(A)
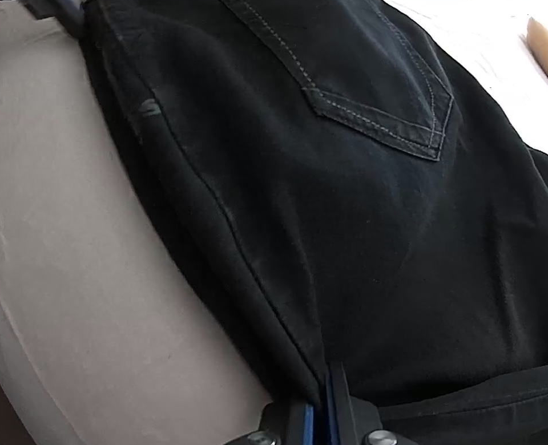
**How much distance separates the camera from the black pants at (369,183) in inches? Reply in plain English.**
The black pants at (369,183) are at a depth of 4.7 in.

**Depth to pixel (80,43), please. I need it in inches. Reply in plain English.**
The image puts pixel (80,43) at a depth of 5.0 in.

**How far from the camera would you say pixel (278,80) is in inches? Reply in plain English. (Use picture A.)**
The camera is separated from pixel (278,80) by 4.9 in.

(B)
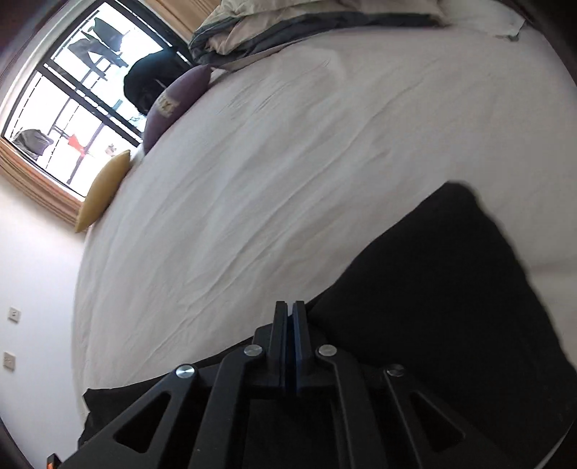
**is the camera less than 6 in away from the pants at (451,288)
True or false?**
true

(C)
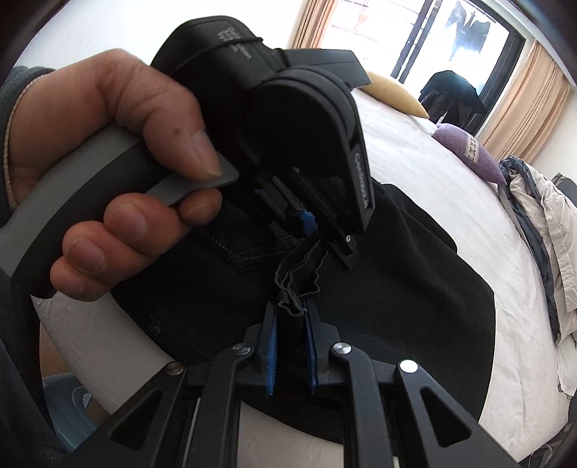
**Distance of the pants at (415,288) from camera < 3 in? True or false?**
false

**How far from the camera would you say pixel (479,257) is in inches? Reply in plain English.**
Relative to the camera, pixel (479,257) sits at a depth of 11.0 in.

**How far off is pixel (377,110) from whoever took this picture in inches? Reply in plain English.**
In camera coordinates, pixel (377,110) has a depth of 22.3 in.

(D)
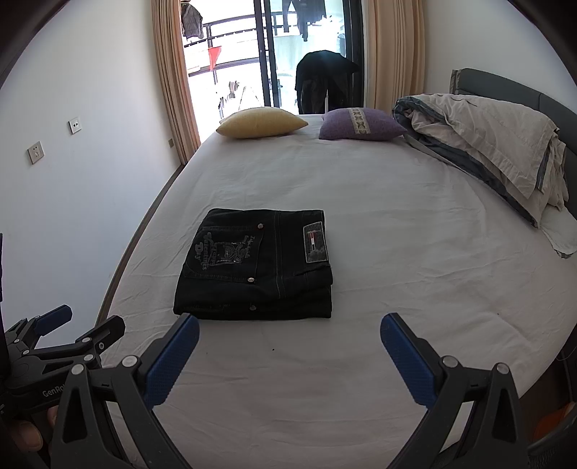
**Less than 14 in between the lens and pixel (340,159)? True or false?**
false

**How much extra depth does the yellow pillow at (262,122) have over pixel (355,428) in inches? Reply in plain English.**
The additional distance from the camera to the yellow pillow at (262,122), beyond pixel (355,428), is 26.6 in.

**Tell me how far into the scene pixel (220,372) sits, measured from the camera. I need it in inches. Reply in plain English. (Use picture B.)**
In camera coordinates, pixel (220,372) has a depth of 2.4 in.

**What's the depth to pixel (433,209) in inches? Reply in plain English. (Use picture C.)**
The camera sees pixel (433,209) at a depth of 11.8 in.

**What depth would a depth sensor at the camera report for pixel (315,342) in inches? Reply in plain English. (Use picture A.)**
Pixel (315,342) sits 3.9 in from the camera.

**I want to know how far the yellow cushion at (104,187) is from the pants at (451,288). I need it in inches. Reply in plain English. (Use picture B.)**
The pants at (451,288) lie at a distance from the yellow cushion at (104,187) of about 39.8 in.

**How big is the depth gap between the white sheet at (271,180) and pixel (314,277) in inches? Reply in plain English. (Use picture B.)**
The distance from the camera to the white sheet at (271,180) exceeds that to pixel (314,277) by 2.4 in.

